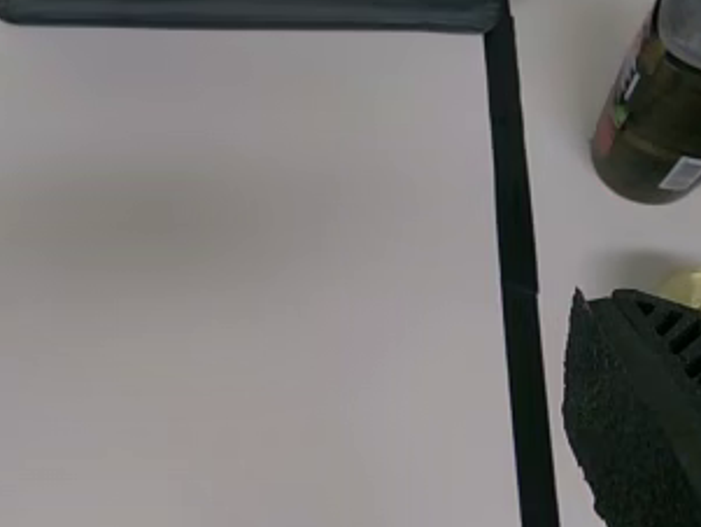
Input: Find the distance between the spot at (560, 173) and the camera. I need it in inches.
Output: It's 20.1 inches away.
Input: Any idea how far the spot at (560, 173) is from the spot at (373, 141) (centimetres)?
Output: I get 10.5 centimetres.
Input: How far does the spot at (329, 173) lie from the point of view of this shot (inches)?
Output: Somewhere near 19.8 inches.
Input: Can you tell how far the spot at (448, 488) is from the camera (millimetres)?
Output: I'd say 436 millimetres.
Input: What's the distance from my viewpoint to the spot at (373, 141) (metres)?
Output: 0.514 metres, roughly.
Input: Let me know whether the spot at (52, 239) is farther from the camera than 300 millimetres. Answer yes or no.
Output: yes
